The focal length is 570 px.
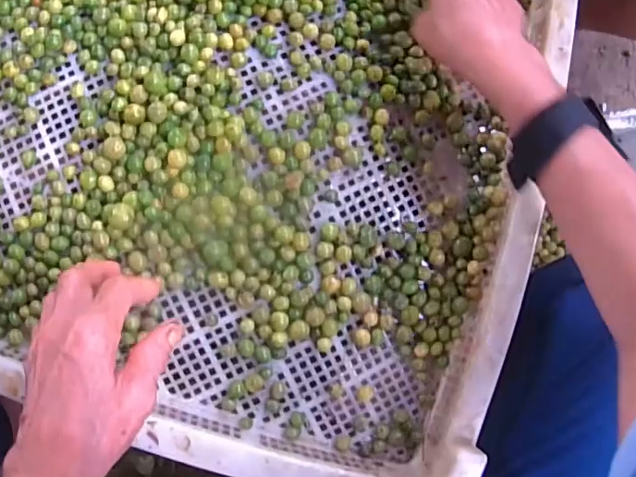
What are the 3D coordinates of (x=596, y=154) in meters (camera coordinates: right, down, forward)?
(0.157, -0.044, 0.290)

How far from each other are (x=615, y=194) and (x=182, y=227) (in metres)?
0.271

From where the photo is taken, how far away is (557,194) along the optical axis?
307mm

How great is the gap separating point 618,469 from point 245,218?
0.283 m

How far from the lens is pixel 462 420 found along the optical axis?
37.6 cm

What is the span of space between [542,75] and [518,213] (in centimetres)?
11.0

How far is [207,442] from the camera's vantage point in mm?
346

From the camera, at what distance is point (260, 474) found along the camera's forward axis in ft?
1.146

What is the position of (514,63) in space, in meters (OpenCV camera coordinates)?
(0.118, -0.101, 0.312)

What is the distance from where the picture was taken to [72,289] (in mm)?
292

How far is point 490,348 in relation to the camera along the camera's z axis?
38.4 centimetres

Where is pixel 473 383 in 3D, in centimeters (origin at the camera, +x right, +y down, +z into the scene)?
(10.9, 10.2, 38.0)

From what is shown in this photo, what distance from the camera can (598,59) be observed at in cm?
77.0

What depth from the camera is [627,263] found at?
0.277 m

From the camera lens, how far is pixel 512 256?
0.387 meters
